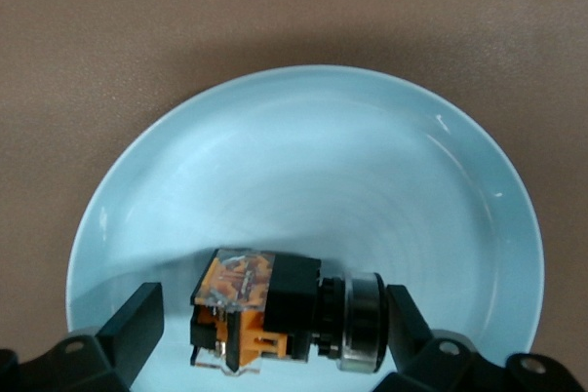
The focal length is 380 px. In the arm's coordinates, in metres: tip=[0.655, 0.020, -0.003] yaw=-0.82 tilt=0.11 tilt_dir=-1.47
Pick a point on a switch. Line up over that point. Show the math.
Switch: pixel (275, 309)
Going straight down, the gripper lands at: (273, 305)
Offset right in the picture ≈ 0.001 m
Offset up in the picture ≈ 0.018 m
Picture right, in the arm's axes = (cos(yaw), sin(yaw)) = (cos(-0.82), sin(-0.82)) = (0.682, -0.731)
Picture up, in the arm's axes = (-sin(yaw), cos(yaw)) = (0.731, 0.682)
Move = offset right × picture right + offset up × picture up = 0.001 × (0.682, -0.731) + 0.018 × (0.731, 0.682) = (0.014, 0.012) m
Goal = tip + move = (0.655, 0.020) + (0.014, 0.012) = (0.669, 0.032) m
Distance to move = √(0.014² + 0.012²) = 0.018 m
Lined up to begin with (within 0.02 m)? 0.018 < 0.02, so yes
